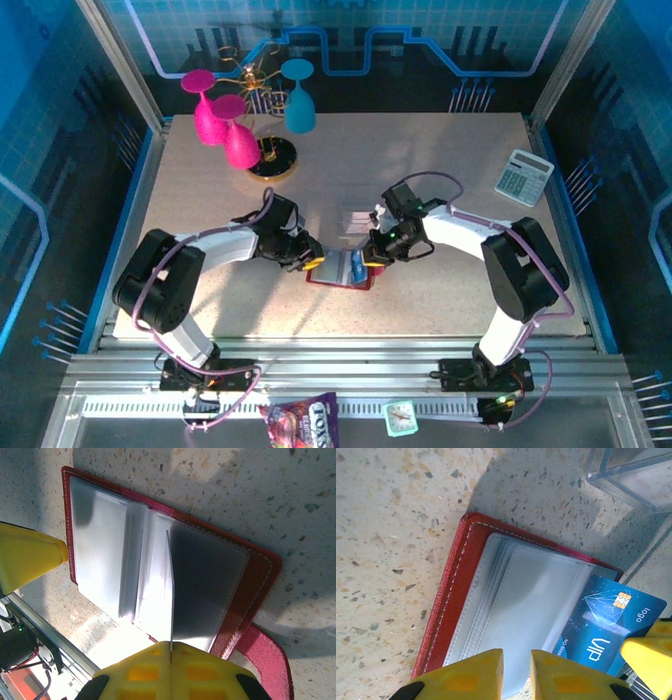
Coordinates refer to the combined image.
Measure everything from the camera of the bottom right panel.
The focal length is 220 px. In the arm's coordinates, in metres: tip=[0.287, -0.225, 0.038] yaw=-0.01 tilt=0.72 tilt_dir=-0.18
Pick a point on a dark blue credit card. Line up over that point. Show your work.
Dark blue credit card: at (613, 620)
Going straight down, the gripper lands at: (491, 635)
Offset right in the picture ≈ 0.088 m
Offset up in the picture ≈ -0.029 m (measured in the arm's xy plane; from this camera angle, the point appears above the landing spot)
Picture right, in the arm's axes = (cos(yaw), sin(yaw)) = (cos(-0.01), sin(-0.01)) = (1.000, -0.010)
Picture up, in the arm's axes = (-sin(yaw), cos(yaw)) = (0.010, 1.000)
Move = offset right × picture right + offset up × picture up = 0.088 × (1.000, -0.010) + (-0.029) × (0.010, 1.000) = (0.088, -0.030) m
New position = tip + move = (0.287, -0.225) + (0.088, -0.030) = (0.375, -0.255) m
Length of the move = √(0.088² + (-0.030)²) = 0.093 m
Lined up before moving (within 0.02 m)? 0.093 ≥ 0.02, so no
